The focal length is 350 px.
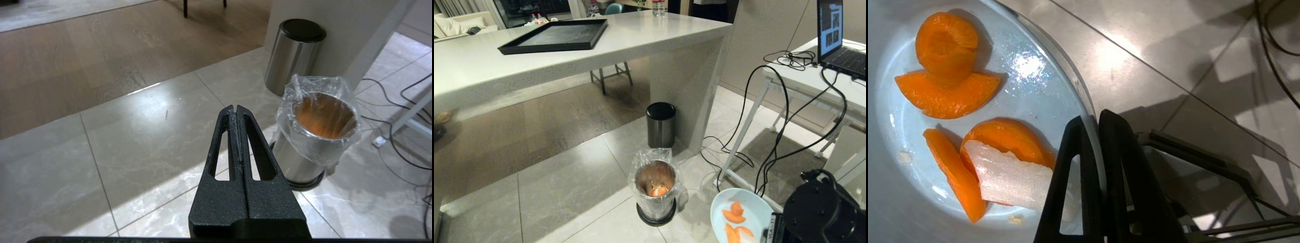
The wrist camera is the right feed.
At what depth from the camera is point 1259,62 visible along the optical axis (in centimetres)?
69.1

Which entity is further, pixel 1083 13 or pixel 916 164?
pixel 1083 13

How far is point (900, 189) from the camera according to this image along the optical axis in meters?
0.139

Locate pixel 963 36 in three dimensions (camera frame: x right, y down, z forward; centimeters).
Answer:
(-3.9, -2.7, 11.4)

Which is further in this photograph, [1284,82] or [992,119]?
[1284,82]

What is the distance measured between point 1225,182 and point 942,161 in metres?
0.487

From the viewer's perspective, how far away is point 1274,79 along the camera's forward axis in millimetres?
696

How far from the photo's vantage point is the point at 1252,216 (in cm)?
52.9

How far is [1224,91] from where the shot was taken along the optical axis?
0.714 meters

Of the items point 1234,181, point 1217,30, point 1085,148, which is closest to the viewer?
point 1085,148

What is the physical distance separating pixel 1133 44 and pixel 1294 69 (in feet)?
1.004

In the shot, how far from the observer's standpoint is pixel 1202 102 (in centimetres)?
72.7

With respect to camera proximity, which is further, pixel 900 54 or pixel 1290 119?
pixel 1290 119

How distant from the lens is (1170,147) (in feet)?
1.748

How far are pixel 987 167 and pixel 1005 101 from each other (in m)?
0.025

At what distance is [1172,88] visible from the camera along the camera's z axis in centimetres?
72.5

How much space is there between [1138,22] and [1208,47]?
14.1cm

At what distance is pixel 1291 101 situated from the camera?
0.700m

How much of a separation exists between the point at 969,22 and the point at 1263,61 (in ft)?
2.276

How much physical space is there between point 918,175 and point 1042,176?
0.058 metres

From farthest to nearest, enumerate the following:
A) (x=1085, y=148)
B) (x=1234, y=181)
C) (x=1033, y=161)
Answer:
(x=1234, y=181)
(x=1033, y=161)
(x=1085, y=148)

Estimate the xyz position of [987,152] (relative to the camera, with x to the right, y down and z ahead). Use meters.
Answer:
(-0.035, 0.011, 0.127)

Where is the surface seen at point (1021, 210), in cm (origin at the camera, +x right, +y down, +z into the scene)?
(-2.6, 3.6, 14.2)
